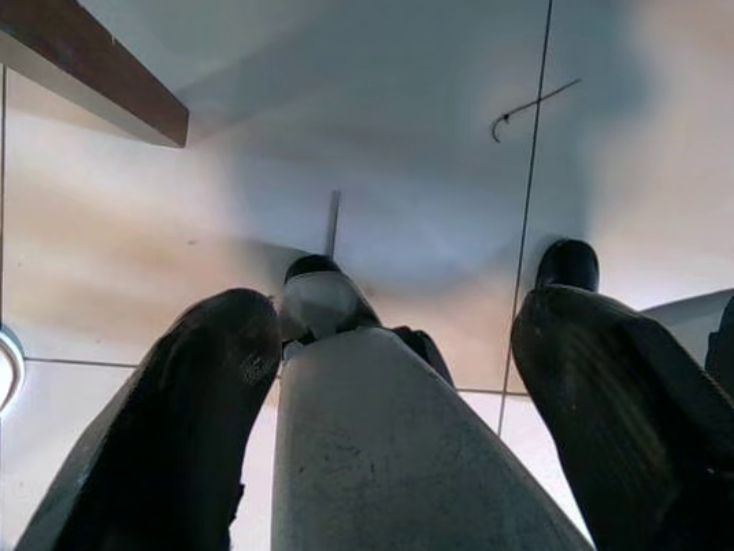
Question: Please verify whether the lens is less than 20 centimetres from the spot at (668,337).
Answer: yes

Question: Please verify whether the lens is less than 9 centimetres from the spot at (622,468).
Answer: yes

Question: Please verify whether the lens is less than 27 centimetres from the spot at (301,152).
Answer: no

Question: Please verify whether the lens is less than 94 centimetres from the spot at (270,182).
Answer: yes

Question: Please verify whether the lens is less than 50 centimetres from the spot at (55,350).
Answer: no

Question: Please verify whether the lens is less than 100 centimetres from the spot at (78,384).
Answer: yes

